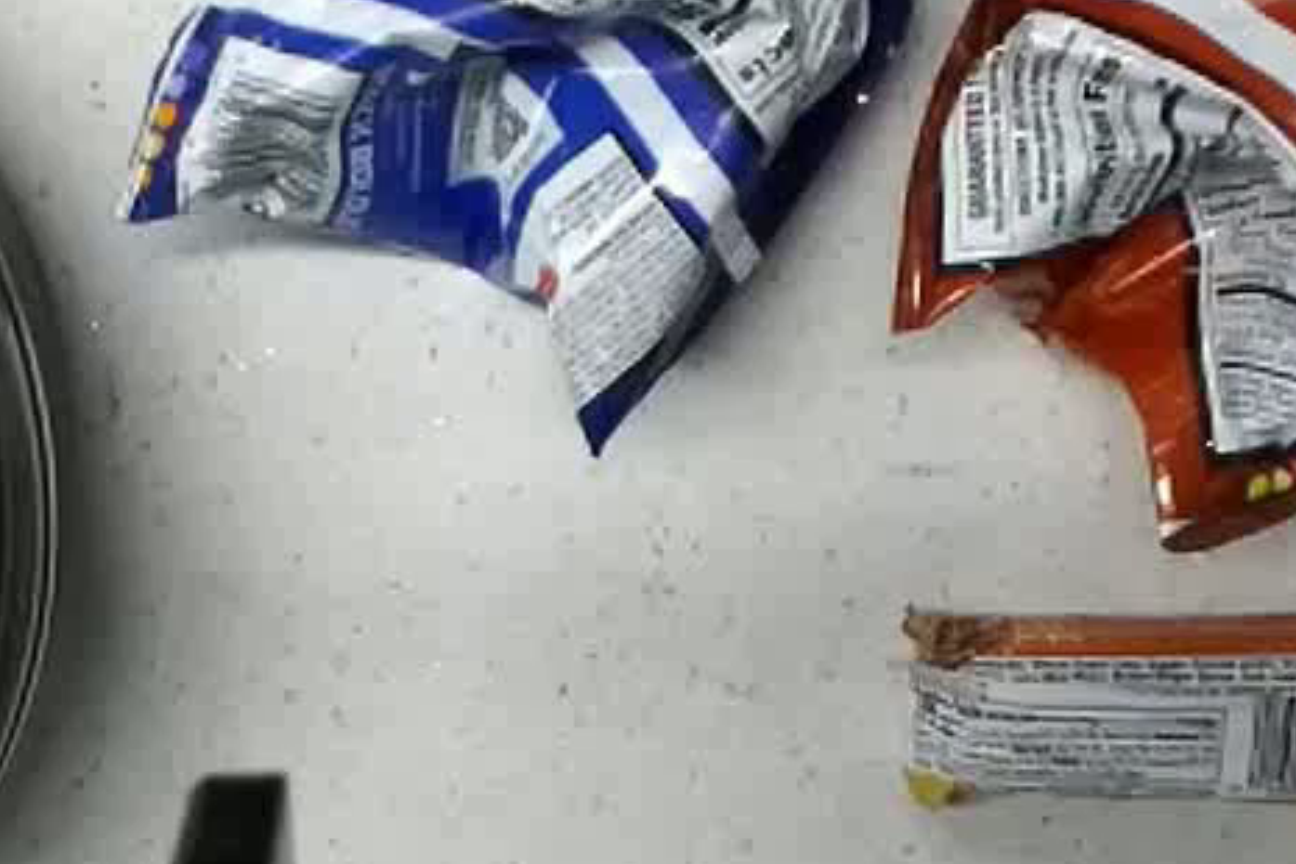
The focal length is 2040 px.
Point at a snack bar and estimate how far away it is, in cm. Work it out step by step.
Position in the image: (1180, 712)
Endpoints: (1188, 617), (1188, 798)
Size in pixels = 798 - 617 = 181 px
True size ≈ 4.0 cm
Depth = focal length * true size / size in pixels = 2040 * 4.0 / 181 = 45.1 cm
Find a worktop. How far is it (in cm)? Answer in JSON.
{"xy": [497, 653], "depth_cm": 47.7}
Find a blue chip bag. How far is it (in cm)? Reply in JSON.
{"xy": [553, 26], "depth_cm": 39.5}
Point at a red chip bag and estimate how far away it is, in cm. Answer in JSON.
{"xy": [1238, 154], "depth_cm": 39.0}
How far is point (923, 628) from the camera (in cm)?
45.8
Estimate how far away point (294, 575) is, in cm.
47.6
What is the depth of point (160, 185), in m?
0.411
